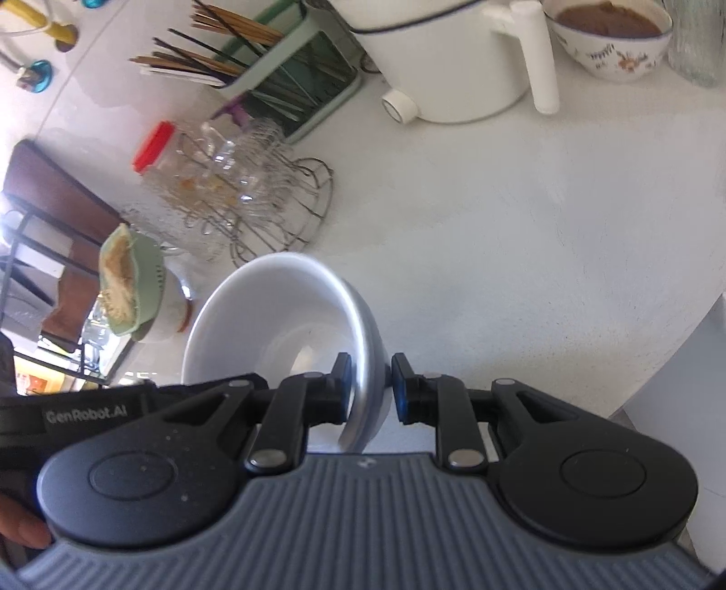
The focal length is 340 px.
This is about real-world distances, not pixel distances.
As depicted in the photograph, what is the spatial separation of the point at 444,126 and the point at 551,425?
1.091ft

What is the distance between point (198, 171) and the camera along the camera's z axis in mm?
342

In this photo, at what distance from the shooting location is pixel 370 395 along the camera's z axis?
0.112 metres

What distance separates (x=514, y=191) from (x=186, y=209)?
38.2 centimetres

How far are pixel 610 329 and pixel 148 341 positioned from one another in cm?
50.4

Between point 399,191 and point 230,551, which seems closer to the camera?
point 230,551

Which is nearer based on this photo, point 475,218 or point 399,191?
point 475,218

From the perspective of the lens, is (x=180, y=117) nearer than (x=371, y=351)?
No

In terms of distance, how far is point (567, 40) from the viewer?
0.721 ft

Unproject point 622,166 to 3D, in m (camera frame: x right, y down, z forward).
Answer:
(0.216, -0.097, 0.213)

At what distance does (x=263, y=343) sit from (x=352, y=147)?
283mm

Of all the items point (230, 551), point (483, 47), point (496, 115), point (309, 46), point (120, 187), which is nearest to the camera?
point (230, 551)

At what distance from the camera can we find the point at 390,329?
0.892 feet

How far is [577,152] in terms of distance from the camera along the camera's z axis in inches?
9.44

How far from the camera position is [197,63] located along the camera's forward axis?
31.6cm

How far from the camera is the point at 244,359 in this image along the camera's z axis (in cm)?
18.2

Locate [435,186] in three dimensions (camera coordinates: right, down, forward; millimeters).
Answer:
(63, -88, 303)

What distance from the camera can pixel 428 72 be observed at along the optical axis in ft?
0.852

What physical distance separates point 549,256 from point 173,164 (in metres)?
0.463

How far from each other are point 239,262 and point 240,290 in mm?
259

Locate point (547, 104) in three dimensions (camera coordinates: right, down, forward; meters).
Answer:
(0.159, -0.156, 0.238)

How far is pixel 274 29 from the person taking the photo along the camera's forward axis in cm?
33.1

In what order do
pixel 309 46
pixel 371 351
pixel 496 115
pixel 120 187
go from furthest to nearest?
pixel 120 187 > pixel 309 46 > pixel 496 115 > pixel 371 351
